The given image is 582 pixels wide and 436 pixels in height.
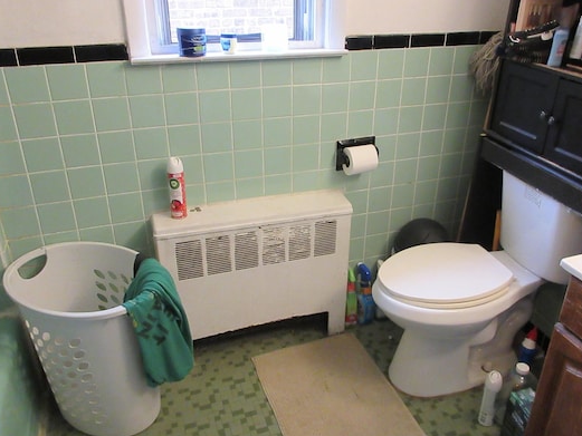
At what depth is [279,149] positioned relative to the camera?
1928mm

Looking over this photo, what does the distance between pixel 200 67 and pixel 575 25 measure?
3.99 feet

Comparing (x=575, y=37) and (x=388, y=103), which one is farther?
(x=388, y=103)

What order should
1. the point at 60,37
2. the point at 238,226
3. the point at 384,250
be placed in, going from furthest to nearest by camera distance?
the point at 384,250
the point at 238,226
the point at 60,37

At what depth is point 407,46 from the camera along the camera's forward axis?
1.89m

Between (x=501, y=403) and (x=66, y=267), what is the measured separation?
5.15ft

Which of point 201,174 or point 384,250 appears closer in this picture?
point 201,174

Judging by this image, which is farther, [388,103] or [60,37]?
[388,103]

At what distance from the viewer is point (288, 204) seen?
1.96m

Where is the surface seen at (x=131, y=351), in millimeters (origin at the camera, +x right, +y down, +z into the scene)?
(-478, 402, 1613)

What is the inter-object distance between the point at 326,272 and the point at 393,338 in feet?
1.40

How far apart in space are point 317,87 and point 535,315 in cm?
125

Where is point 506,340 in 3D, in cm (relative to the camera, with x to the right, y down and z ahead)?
(82, 47, 199)

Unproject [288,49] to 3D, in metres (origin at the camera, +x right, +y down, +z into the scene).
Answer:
(-0.01, -0.58, 1.83)

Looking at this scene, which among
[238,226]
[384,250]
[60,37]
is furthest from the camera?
[384,250]

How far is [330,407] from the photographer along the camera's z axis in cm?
187

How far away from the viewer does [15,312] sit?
179 centimetres

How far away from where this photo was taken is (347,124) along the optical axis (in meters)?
1.96

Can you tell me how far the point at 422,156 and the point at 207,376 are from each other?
120cm

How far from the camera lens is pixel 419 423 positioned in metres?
1.81

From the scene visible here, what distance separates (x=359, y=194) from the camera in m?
2.11

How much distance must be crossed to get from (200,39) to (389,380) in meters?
1.37

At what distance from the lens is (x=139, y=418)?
1.76m
